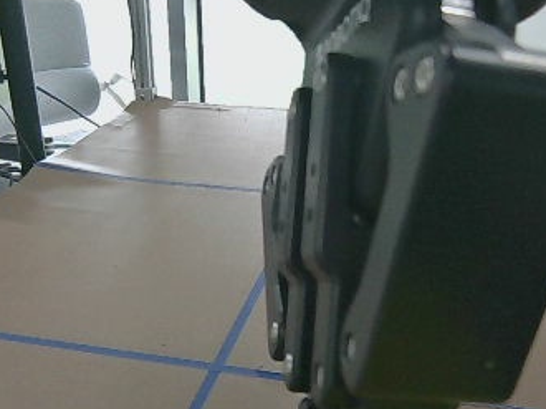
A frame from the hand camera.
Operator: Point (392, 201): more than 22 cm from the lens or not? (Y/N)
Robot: N
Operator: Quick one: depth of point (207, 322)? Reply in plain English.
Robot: From where the picture was taken, point (207, 322) is about 74.4 cm away.
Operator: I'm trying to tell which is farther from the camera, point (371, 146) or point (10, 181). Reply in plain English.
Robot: Between point (371, 146) and point (10, 181), the object deeper in the scene is point (10, 181).
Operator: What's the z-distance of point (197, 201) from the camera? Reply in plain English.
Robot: Point (197, 201) sits 101.5 cm from the camera.
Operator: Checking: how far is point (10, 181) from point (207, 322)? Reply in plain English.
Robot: The 3D distance between point (10, 181) and point (207, 322) comes to 55.7 cm.
